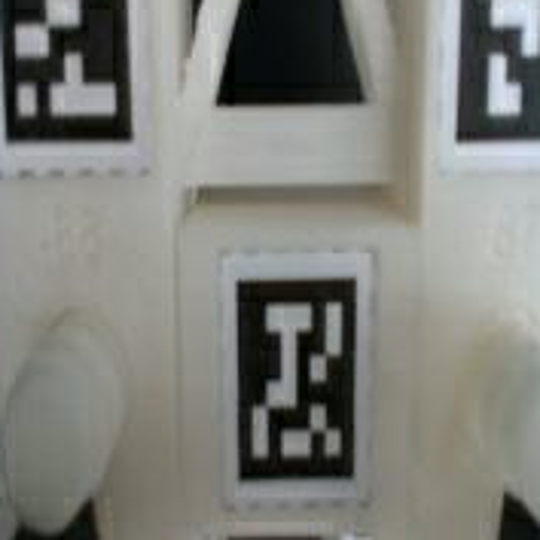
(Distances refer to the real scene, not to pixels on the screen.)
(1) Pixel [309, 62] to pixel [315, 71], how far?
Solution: 0.3 cm
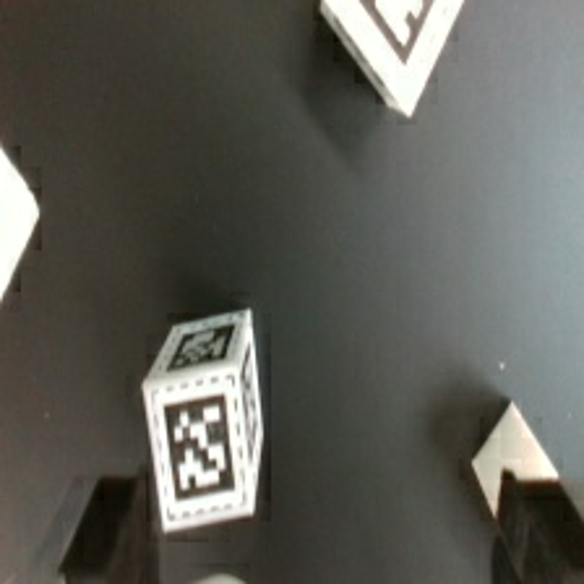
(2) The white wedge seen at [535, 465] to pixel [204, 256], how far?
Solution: 12.2 cm
